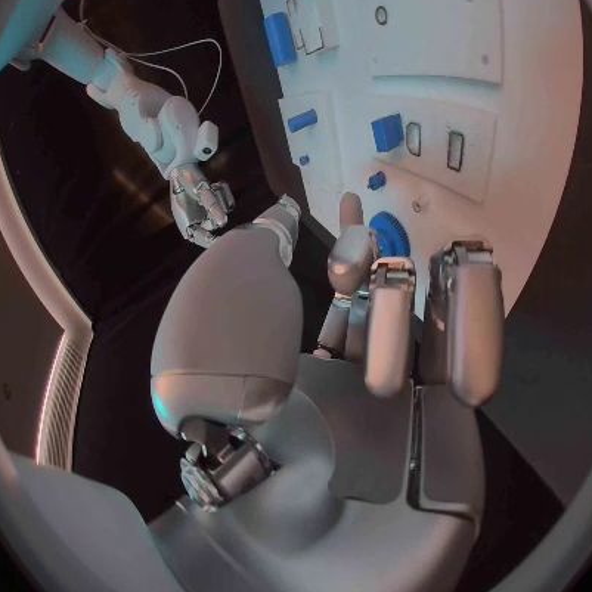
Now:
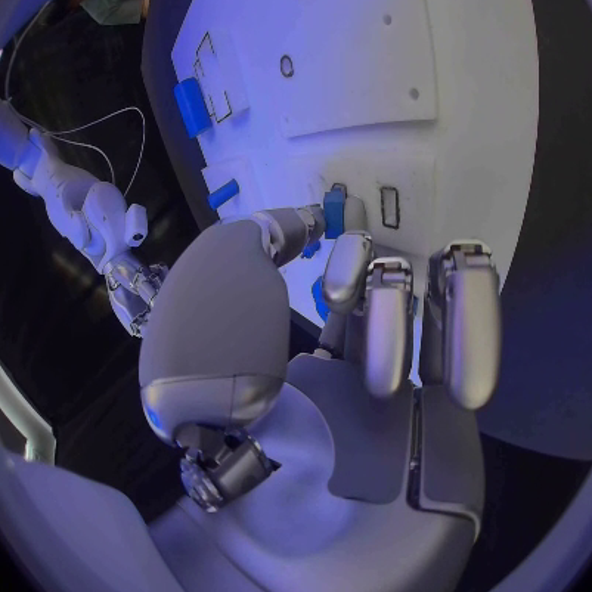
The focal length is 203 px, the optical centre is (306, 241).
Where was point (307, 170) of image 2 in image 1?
[387, 108]
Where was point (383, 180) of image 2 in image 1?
[452, 126]
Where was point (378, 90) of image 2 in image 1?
[457, 50]
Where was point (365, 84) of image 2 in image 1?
[447, 44]
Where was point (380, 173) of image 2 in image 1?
[450, 119]
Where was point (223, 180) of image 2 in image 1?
[302, 109]
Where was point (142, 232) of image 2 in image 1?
[212, 147]
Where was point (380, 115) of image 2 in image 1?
[456, 71]
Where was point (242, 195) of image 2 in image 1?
[319, 125]
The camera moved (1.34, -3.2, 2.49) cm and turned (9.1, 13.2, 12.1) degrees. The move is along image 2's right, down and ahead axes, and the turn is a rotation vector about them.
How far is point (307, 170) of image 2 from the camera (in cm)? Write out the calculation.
Same point in image 1: (387, 108)
Lens distortion: too large to triangulate
Estimated depth ≈ 15.7 cm
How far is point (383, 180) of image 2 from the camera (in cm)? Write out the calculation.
Same point in image 1: (452, 126)
Lens distortion: too large to triangulate
Estimated depth ≈ 11.4 cm
